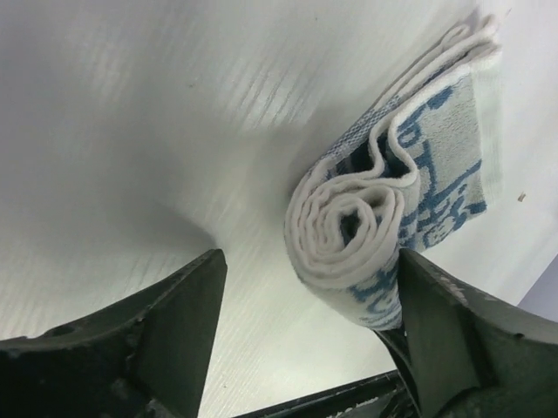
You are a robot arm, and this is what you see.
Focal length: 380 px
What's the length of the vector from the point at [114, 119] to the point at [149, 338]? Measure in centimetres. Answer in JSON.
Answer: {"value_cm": 5.9}
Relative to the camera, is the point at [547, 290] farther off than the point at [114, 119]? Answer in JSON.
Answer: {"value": true}
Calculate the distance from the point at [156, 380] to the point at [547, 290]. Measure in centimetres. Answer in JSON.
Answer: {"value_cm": 83.0}
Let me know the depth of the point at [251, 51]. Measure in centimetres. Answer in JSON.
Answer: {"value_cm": 11.7}
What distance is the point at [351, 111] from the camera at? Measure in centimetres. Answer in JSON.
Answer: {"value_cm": 15.5}
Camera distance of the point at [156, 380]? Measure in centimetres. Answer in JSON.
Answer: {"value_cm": 8.7}
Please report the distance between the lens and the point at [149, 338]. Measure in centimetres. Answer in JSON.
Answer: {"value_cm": 8.4}
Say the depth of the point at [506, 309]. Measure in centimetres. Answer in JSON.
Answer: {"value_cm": 8.2}
